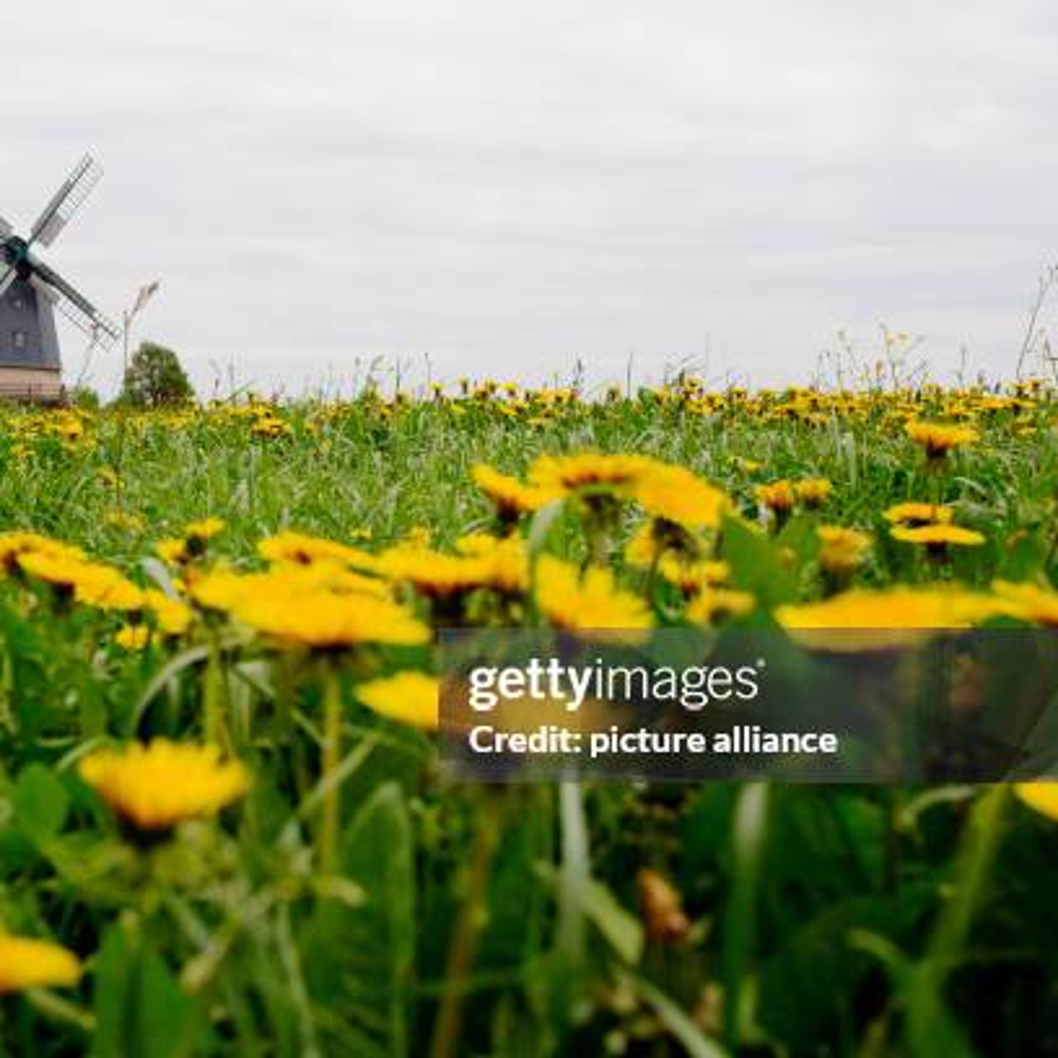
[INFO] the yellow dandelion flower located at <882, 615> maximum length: 1.7 inches
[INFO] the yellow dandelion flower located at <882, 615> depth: 13.4 inches
